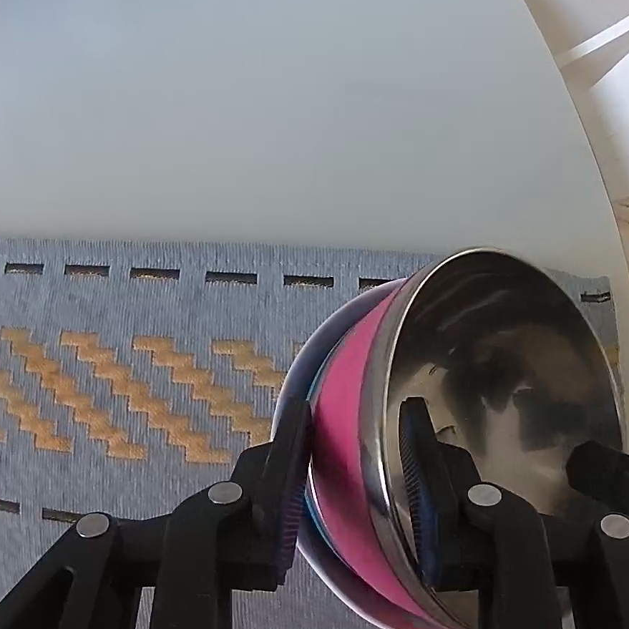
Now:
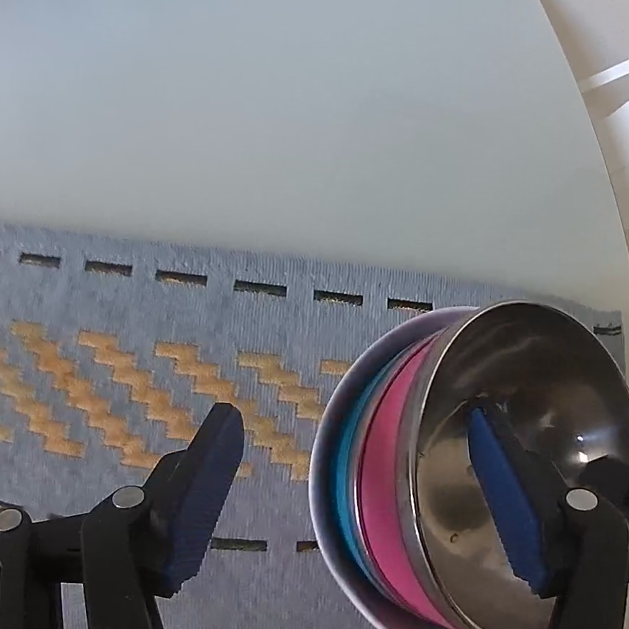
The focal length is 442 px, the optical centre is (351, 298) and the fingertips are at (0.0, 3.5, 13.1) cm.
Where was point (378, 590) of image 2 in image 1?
[356, 575]
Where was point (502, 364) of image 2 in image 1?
[471, 326]
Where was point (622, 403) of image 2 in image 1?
[605, 369]
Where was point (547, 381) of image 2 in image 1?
[522, 344]
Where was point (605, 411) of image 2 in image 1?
[586, 376]
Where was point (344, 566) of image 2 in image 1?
[318, 551]
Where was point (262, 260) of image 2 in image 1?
[231, 251]
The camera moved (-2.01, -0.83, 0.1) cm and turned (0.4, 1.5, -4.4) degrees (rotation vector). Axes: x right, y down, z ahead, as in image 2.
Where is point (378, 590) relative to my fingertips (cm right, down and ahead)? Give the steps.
In image 1: (356, 575)
Lens distortion: too large to triangulate
Depth by eye ≈ 12.2 cm
Right of the camera ≈ 0.9 cm
Down from the camera ≈ 9.6 cm
Offset = (right, down, depth) - fingertips = (0.9, 9.6, 12.2) - (0.0, 3.5, 13.1) = (0.9, 6.1, -0.9) cm
Between the fingers? no
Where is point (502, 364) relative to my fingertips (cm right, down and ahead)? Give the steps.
In image 1: (471, 326)
Lens distortion: too large to triangulate
Depth by eye ≈ 15.6 cm
Right of the camera ≈ 5.6 cm
Down from the camera ≈ 2.4 cm
Offset = (right, down, depth) - fingertips = (5.6, 2.4, 15.6) - (0.0, 3.5, 13.1) = (5.6, -1.1, 2.5) cm
Between the fingers? no
